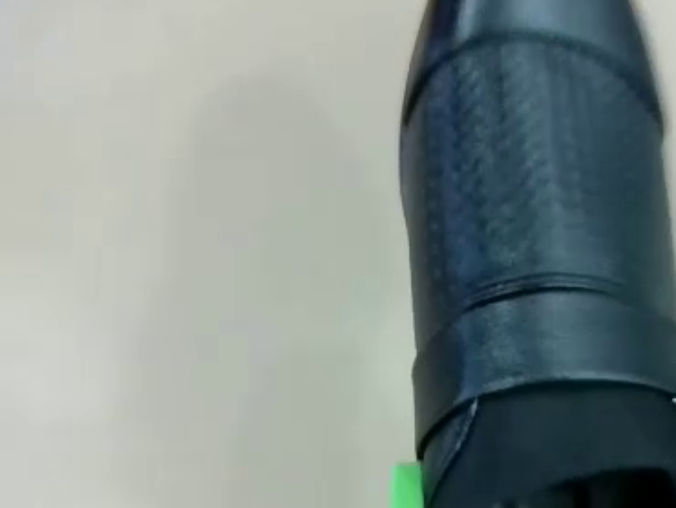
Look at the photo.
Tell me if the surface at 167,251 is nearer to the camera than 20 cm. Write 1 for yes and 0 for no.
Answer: 0
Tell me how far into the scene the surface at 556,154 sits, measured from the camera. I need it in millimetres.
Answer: Approx. 147 mm.
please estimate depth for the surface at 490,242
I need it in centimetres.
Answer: Approx. 14.1 cm.
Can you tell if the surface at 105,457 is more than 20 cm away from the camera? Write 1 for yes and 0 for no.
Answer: 1
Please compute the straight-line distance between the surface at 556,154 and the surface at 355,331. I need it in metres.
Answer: Approx. 0.227 m.
